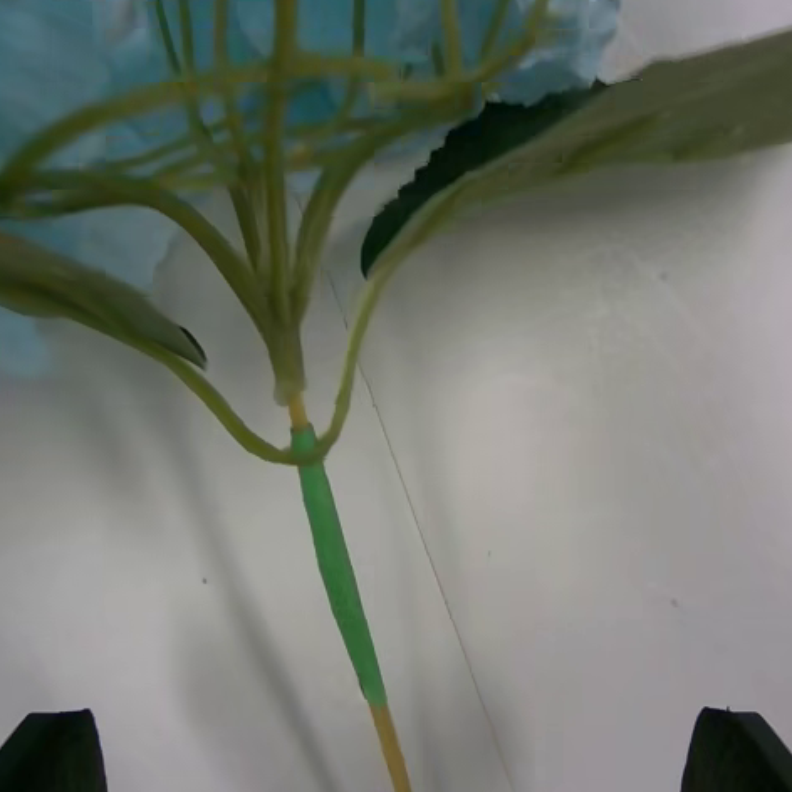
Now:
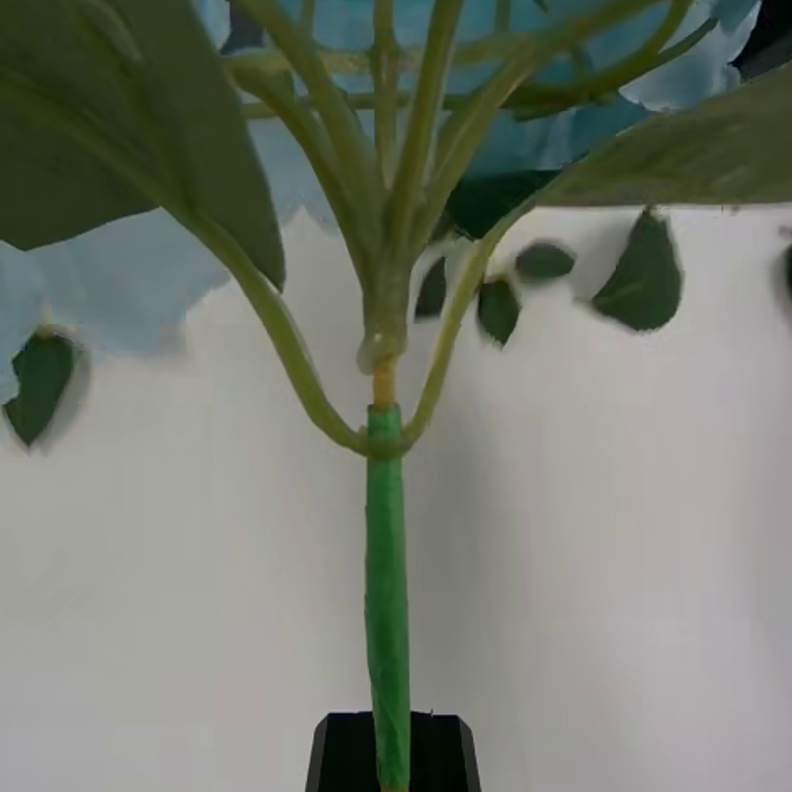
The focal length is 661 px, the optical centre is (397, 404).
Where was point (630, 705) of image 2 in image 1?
[748, 425]
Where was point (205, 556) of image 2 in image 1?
out of view
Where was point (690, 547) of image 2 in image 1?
out of view
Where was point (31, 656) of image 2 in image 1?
out of view
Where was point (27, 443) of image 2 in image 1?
out of view
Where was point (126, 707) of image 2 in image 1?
out of view
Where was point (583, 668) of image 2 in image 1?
[612, 335]
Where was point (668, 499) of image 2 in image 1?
out of view
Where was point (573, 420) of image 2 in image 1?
out of view
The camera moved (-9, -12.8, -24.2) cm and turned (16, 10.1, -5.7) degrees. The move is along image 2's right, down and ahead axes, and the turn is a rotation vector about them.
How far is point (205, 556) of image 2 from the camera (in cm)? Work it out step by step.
Same point in image 1: out of view, so can't triangulate
Depth by eye ≈ 33.0 cm
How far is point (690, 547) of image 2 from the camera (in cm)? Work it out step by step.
Same point in image 1: out of view, so can't triangulate
Depth by eye ≈ 43.6 cm
